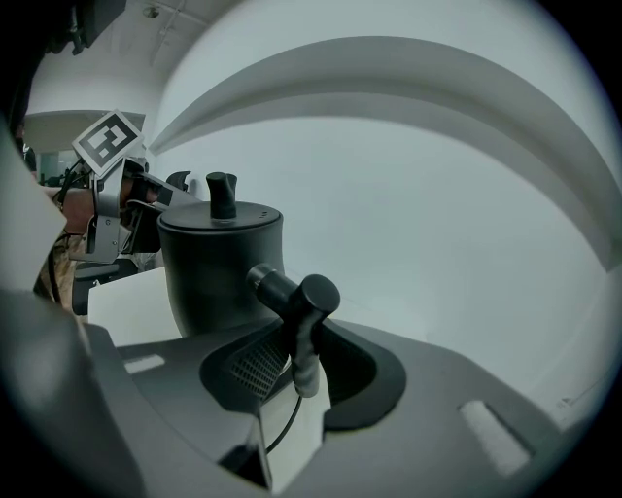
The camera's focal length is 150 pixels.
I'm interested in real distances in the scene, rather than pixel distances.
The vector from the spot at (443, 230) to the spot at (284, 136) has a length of 58.0 centimeters.
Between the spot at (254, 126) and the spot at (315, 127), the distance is 30.5 centimeters.
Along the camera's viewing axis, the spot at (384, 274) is 39.6 centimeters out.
